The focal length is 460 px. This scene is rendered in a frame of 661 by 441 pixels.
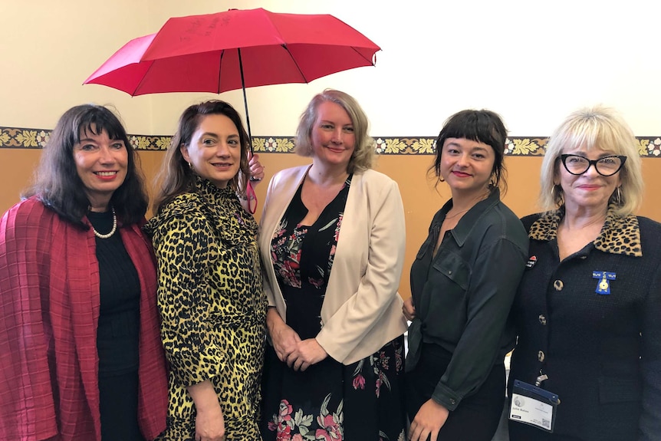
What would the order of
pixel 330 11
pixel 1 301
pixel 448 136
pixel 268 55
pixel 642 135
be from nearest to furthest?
pixel 1 301
pixel 448 136
pixel 268 55
pixel 642 135
pixel 330 11

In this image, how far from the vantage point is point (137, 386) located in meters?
1.34

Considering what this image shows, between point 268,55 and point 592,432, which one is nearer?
point 592,432

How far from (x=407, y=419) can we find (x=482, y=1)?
2.11m

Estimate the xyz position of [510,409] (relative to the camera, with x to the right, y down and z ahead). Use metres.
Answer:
(0.53, 0.56, 1.35)

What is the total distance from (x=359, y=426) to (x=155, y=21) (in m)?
2.90

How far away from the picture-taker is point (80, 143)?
128 centimetres

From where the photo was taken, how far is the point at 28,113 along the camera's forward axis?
8.24ft

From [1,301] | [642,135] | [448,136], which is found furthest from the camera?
[642,135]

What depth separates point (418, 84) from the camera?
2.60 metres

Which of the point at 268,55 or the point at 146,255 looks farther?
the point at 268,55

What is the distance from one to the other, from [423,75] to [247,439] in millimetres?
2062

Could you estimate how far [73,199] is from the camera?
1.26 meters

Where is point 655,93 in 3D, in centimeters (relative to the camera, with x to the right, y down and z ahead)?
(157, -62, 222)

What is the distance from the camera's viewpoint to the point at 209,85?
1.79 m

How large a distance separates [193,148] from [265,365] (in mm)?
769

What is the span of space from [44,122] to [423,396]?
248 cm

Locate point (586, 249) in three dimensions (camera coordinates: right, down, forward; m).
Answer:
(0.69, 0.08, 1.23)

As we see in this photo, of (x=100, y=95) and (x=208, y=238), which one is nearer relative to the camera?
(x=208, y=238)

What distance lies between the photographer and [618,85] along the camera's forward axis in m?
2.27

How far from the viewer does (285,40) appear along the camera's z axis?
1.26 m

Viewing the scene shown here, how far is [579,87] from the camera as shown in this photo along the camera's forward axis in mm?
2332

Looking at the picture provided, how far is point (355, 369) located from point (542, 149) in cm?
166
